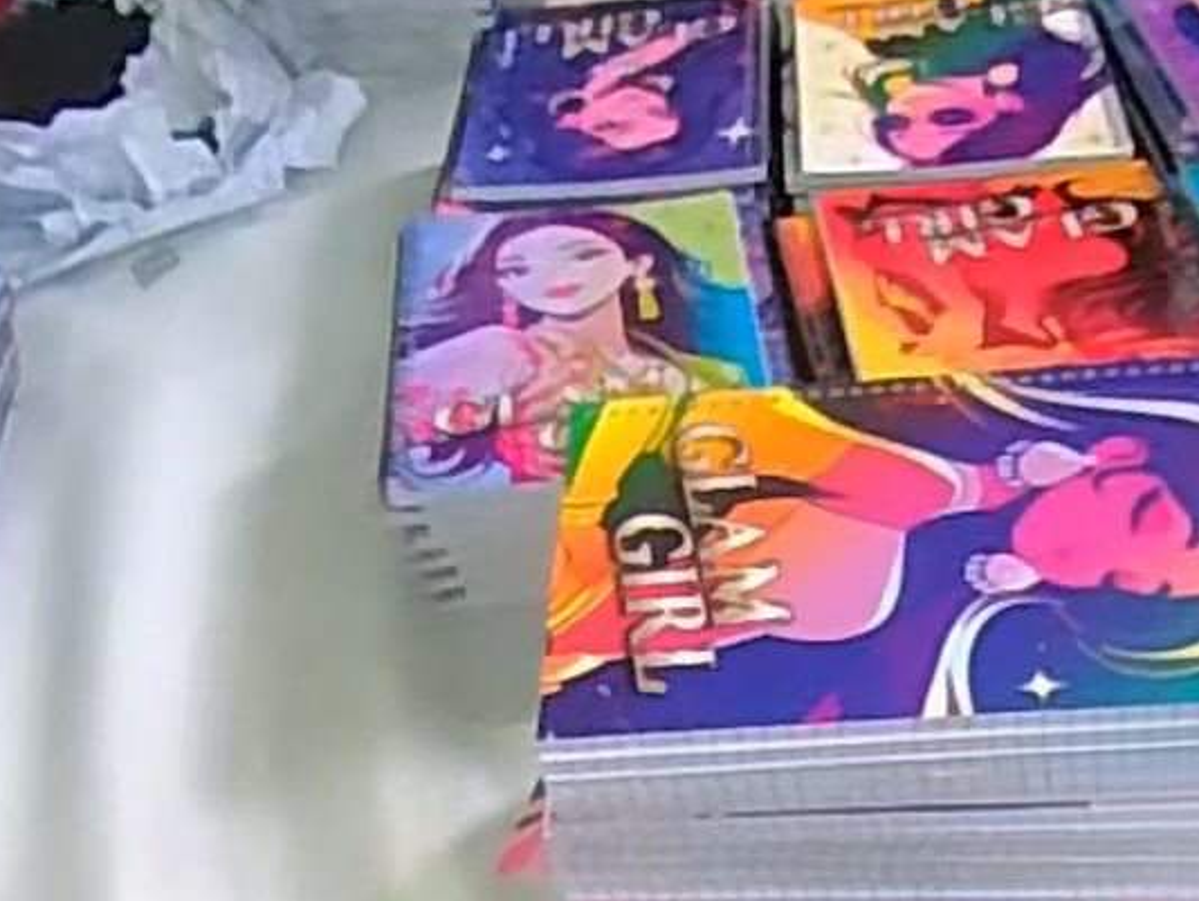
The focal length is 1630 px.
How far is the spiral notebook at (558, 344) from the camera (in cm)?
67.0
